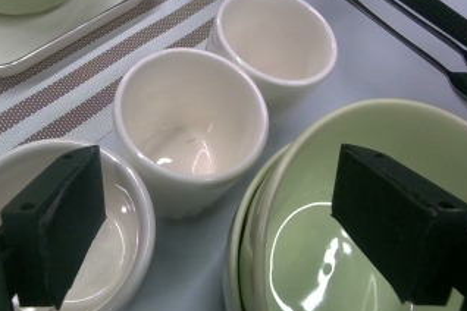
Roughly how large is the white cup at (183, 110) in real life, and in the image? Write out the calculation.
True size ≈ 6.3 cm
Endpoints: (153, 55), (227, 188)
Size in the image = √((227 - 153)² + (188 - 55)²) = 152 px
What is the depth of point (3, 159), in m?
0.104
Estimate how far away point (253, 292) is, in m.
0.089
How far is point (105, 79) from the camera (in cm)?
20.5
